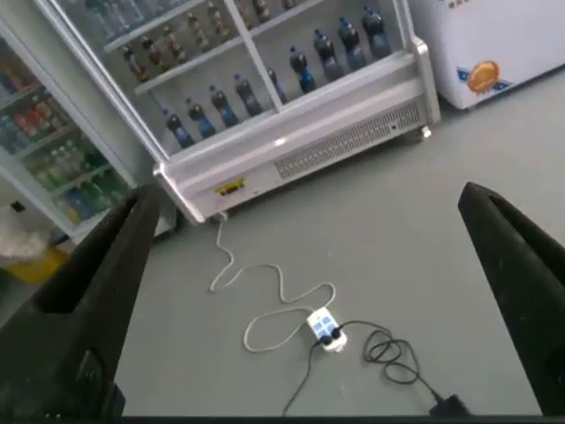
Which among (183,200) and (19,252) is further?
(19,252)

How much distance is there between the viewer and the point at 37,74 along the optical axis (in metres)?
1.392

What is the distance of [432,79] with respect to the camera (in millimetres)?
1573

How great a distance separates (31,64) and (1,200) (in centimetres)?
115.9

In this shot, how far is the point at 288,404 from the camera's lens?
1103 millimetres

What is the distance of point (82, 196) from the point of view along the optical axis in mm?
1850

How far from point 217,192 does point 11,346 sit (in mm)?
1703

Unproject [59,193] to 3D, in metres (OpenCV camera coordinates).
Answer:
(-1.064, -0.086, 1.812)

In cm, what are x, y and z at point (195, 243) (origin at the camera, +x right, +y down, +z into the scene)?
(-42.9, 15.7, 190.7)

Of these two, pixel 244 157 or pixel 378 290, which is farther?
pixel 244 157

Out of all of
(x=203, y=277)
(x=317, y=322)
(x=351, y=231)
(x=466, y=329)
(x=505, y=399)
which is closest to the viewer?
(x=505, y=399)

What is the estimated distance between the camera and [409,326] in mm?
1109

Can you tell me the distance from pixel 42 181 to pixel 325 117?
135.5 cm

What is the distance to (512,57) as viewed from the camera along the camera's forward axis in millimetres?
1570

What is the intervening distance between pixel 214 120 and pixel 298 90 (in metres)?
0.390

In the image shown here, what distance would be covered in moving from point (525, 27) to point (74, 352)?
1912 millimetres

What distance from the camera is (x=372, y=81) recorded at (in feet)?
5.144

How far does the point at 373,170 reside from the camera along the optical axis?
5.543ft

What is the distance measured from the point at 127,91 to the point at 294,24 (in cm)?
74.4

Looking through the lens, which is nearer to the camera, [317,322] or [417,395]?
[417,395]

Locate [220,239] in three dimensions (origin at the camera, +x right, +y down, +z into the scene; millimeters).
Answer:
(-296, 135, 1843)

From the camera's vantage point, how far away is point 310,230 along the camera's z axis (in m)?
1.606

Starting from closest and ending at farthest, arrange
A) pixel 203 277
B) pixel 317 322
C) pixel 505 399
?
pixel 505 399
pixel 317 322
pixel 203 277
